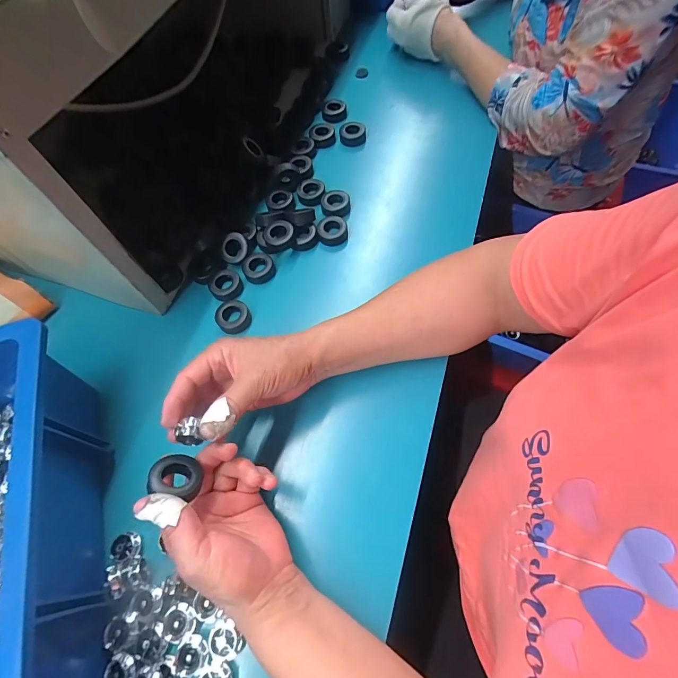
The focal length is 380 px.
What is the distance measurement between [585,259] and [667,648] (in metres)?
0.22

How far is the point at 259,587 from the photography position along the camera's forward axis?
0.848 ft

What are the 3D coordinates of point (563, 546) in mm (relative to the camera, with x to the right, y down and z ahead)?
(125, 116, 214)

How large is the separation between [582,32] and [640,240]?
0.38 metres

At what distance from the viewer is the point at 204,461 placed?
30.1cm

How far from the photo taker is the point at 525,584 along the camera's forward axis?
0.767 ft

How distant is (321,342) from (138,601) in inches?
10.01

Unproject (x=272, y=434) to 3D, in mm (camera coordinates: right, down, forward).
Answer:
(-70, 100, 402)

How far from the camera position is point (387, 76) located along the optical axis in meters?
0.65

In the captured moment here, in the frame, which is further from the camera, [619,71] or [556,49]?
[556,49]

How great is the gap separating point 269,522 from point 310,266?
278 millimetres

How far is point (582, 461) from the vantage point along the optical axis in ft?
0.72

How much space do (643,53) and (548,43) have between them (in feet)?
0.54

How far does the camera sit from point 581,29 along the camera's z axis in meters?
0.45

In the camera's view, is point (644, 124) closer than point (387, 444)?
No

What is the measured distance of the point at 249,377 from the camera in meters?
0.31

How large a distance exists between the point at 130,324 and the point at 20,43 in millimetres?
279

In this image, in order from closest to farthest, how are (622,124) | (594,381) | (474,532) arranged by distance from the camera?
(594,381) → (474,532) → (622,124)

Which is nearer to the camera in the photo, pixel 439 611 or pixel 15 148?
pixel 15 148

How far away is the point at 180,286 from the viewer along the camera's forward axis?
47.5 cm

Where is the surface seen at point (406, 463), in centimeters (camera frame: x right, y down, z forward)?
(6.3, 11.7, 36.0)

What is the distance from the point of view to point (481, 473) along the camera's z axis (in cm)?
33.6

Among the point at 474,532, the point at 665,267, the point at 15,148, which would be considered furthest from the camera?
the point at 474,532
